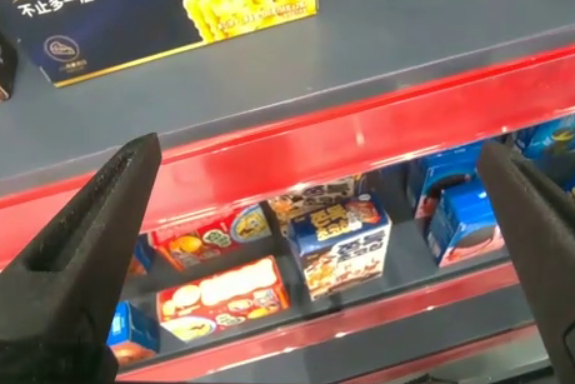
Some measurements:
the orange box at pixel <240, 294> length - 0.154 metres
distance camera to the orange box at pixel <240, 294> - 0.487 metres
